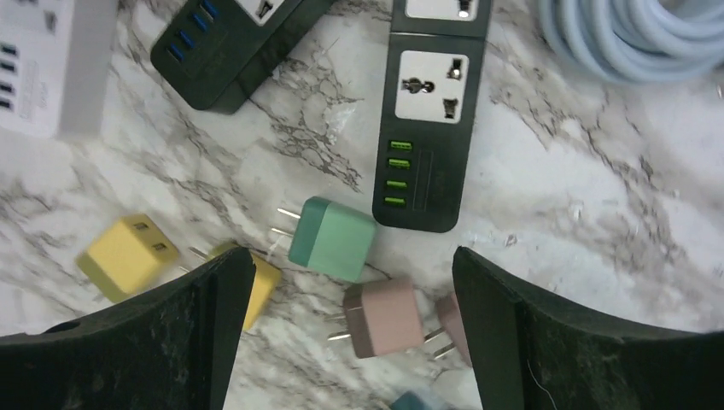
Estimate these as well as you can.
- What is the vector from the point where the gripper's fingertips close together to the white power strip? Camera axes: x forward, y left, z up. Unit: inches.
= 2.5, 6.8, 4.7
